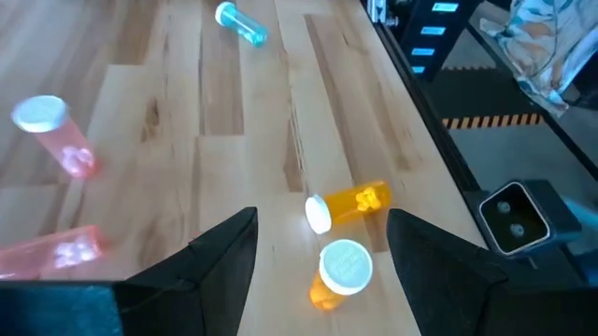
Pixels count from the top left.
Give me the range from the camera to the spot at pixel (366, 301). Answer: 0.205 m.
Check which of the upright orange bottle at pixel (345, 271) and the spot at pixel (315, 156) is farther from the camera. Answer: The spot at pixel (315, 156).
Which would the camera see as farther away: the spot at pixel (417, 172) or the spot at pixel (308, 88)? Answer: The spot at pixel (308, 88).
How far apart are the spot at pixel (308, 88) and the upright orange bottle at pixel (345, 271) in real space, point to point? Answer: 0.220 m.
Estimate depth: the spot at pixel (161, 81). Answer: 0.302 m.
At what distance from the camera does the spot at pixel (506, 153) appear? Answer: 1.471 m.
